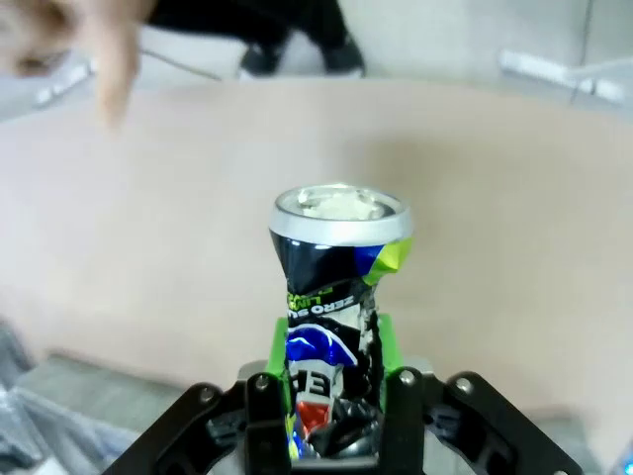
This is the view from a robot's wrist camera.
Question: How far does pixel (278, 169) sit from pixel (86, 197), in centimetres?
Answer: Roughly 18.7 centimetres in a straight line.

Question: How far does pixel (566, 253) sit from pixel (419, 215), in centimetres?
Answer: Roughly 11.7 centimetres in a straight line.

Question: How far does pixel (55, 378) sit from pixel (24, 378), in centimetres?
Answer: Roughly 5.1 centimetres in a straight line.

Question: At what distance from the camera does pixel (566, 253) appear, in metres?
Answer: 0.219 metres from the camera.

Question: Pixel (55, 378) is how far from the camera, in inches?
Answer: I'd say 12.5 inches.

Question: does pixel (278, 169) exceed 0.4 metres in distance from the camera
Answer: no

